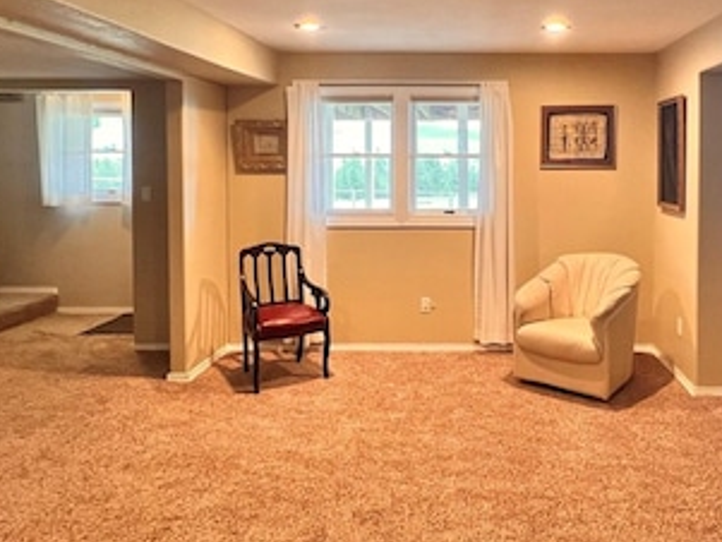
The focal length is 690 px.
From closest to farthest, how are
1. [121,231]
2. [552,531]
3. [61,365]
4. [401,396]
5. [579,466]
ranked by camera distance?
[552,531], [579,466], [401,396], [61,365], [121,231]

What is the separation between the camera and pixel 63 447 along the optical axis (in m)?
4.15

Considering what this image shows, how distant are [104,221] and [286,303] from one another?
3.50 meters

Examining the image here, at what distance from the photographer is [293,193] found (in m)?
5.65

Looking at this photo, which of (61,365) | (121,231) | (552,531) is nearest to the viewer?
(552,531)

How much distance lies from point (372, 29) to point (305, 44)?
889mm

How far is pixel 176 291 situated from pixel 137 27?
229 centimetres

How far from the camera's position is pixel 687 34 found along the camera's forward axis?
4.13m

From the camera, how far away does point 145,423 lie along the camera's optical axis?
444 centimetres

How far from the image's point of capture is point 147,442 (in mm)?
4137

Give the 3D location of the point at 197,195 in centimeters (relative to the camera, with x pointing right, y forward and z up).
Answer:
(-113, 523, 58)

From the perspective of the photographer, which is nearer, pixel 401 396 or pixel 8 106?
pixel 401 396

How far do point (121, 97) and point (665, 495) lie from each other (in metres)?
6.95

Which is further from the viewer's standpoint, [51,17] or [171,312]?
[171,312]

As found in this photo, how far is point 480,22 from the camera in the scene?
3980 mm

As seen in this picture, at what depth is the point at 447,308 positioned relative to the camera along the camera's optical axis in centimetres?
563

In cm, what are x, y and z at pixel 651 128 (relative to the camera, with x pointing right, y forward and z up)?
(232, 507, 113)

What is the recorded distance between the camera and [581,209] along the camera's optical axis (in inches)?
209

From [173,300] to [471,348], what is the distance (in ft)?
7.38

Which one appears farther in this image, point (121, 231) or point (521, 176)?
point (121, 231)

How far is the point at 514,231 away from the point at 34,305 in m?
4.93

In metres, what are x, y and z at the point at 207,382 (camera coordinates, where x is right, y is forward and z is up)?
(-1.00, 5.16, -0.73)

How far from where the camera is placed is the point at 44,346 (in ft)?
21.2
